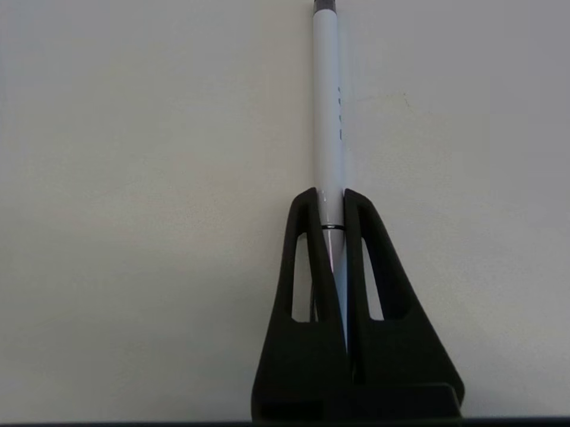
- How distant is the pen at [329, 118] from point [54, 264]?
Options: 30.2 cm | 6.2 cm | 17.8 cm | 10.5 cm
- 10.5 cm
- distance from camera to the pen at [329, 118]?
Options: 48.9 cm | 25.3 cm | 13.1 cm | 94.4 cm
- 13.1 cm
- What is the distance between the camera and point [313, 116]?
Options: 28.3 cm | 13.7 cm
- 13.7 cm
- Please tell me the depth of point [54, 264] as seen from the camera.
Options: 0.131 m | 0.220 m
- 0.131 m
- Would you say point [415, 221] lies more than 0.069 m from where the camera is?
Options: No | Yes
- Yes
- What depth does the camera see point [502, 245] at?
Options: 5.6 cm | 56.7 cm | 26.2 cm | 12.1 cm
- 12.1 cm
